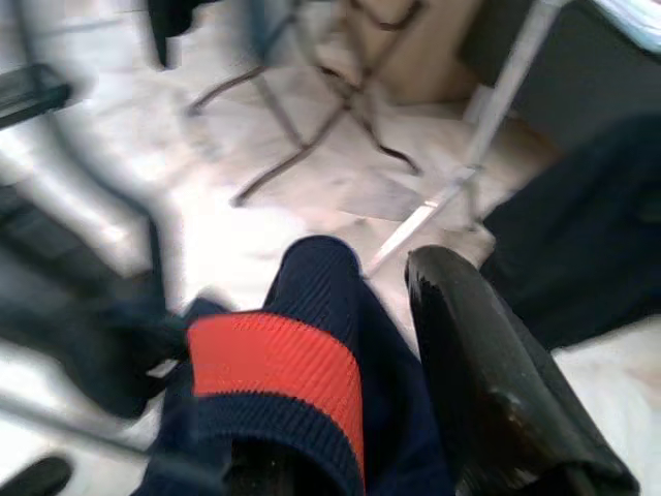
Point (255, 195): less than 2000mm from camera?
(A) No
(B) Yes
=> (B)
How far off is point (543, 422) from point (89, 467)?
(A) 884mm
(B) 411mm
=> (A)
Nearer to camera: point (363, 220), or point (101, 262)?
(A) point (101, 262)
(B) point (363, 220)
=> (A)
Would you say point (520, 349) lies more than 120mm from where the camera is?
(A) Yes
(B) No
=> (B)
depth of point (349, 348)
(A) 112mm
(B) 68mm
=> (B)
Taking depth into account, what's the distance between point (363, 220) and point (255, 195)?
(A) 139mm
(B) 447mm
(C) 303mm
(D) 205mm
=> (C)
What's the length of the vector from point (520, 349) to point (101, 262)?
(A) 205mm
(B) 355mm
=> (A)
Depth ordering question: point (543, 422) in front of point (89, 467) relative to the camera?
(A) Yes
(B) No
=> (A)
